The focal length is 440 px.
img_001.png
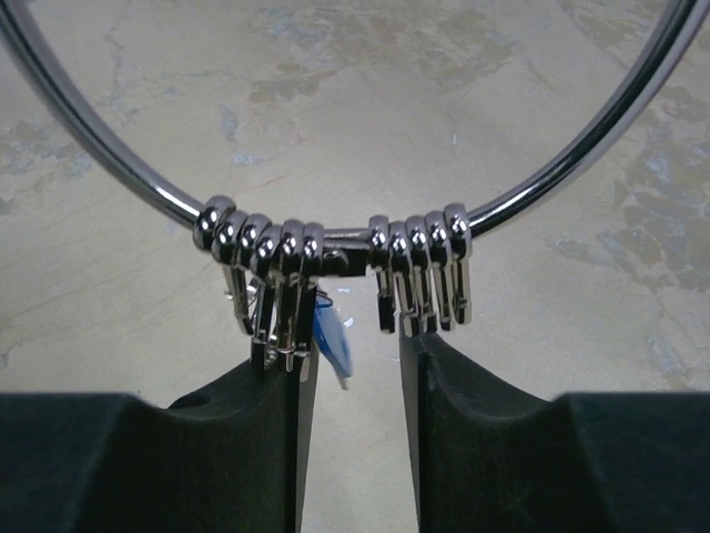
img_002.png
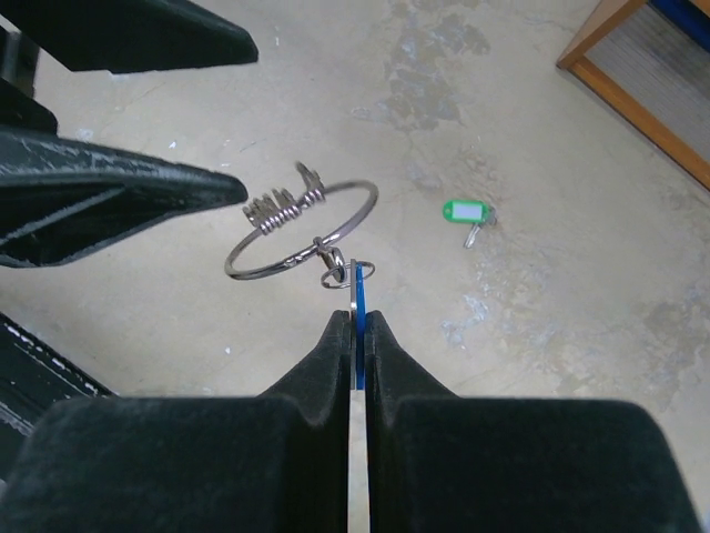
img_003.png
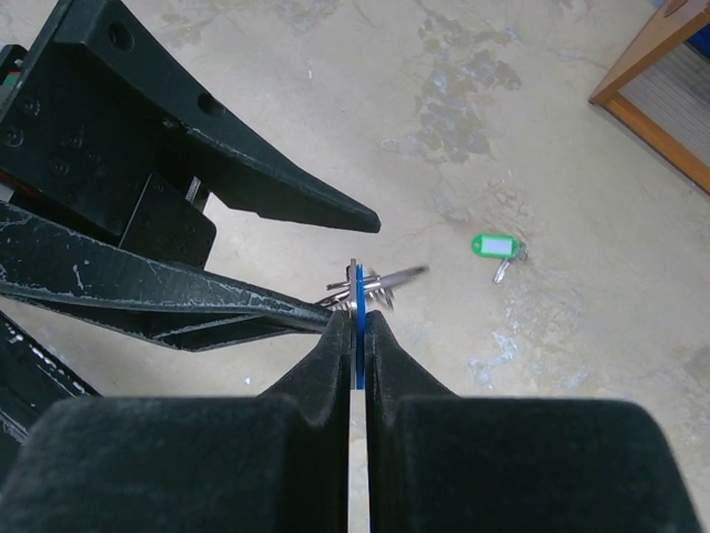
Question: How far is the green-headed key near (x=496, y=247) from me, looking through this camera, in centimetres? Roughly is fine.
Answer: 45cm

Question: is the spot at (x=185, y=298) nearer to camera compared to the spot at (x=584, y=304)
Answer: yes

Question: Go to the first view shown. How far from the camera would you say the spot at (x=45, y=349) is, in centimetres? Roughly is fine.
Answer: 29cm

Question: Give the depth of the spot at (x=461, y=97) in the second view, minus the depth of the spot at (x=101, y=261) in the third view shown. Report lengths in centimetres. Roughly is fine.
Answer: 34cm

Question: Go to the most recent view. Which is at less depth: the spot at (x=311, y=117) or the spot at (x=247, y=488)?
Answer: the spot at (x=247, y=488)

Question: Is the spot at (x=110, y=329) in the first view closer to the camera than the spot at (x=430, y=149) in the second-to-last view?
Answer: yes

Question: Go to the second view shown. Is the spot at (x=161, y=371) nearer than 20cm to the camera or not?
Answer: no

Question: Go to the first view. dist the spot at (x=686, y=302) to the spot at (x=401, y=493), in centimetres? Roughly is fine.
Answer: 20cm

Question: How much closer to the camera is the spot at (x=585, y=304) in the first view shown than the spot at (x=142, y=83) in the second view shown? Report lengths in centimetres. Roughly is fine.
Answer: 17cm

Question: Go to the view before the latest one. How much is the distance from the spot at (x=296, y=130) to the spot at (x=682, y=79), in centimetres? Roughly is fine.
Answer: 44cm

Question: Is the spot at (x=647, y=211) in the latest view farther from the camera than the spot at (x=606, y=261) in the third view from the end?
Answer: yes

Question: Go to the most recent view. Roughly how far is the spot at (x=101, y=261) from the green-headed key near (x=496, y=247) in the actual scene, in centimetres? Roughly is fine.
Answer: 39cm

